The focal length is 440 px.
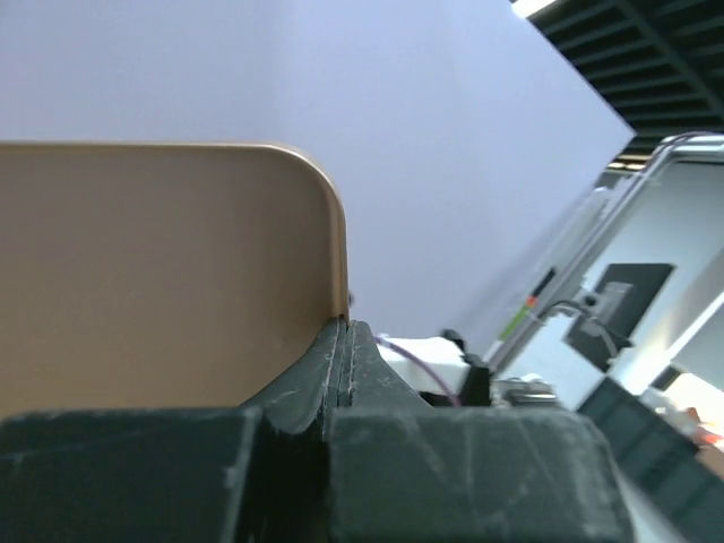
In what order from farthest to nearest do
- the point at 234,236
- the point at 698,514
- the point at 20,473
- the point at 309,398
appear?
the point at 698,514, the point at 234,236, the point at 309,398, the point at 20,473

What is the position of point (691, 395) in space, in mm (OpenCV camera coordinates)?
(2103, 756, 2818)

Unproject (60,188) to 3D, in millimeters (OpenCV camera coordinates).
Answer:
(-93, -27, 134)

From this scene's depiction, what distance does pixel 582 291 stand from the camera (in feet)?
2.69

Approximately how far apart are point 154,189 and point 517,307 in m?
0.90

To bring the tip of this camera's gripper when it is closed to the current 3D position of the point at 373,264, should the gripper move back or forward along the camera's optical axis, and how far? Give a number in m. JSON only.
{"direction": "forward", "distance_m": 0.702}

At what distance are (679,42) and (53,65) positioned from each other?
3009mm

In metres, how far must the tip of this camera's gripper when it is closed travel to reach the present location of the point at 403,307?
0.74

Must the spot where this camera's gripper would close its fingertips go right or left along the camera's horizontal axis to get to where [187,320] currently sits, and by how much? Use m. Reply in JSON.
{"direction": "left", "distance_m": 0.053}

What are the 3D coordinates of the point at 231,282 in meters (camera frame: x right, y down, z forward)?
(-0.043, 0.001, 0.144)

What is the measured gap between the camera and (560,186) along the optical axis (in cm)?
88.5

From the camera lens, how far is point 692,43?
2411mm

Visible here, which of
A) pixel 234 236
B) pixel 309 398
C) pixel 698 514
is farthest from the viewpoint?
pixel 698 514

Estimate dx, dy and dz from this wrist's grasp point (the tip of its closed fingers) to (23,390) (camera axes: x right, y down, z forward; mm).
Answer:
(-113, 23, 3)

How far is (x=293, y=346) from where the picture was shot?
150 mm

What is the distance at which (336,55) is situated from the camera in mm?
745

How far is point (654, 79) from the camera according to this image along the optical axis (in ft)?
8.97

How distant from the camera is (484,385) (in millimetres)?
548

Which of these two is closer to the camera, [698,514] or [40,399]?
[40,399]

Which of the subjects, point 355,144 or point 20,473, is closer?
point 20,473

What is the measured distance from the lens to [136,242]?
140mm

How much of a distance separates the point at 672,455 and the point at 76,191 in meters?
3.39

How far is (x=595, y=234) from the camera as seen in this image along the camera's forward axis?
84.8 centimetres

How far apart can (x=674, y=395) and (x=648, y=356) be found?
0.964ft

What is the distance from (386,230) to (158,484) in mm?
817

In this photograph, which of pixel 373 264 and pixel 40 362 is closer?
pixel 40 362

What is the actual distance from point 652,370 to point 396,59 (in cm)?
313.9
